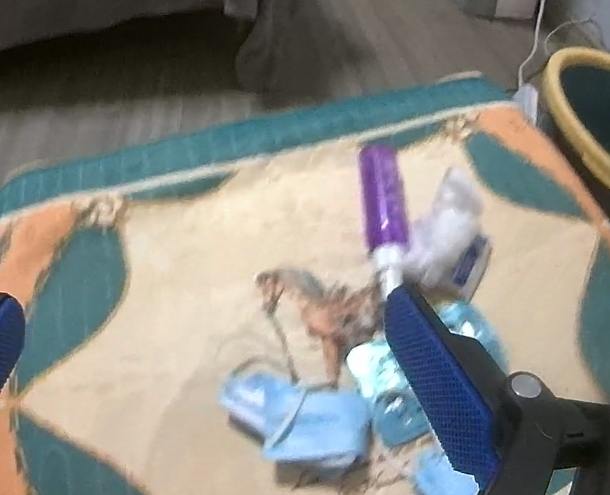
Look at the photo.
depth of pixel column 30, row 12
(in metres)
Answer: 0.620 metres.
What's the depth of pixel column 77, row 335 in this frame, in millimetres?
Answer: 278 millimetres.
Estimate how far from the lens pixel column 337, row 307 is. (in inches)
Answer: 12.2 inches.
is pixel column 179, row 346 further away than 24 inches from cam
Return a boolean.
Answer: False
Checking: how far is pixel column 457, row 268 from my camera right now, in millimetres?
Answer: 312 millimetres.
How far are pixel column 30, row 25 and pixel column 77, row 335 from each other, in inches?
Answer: 27.0 inches.
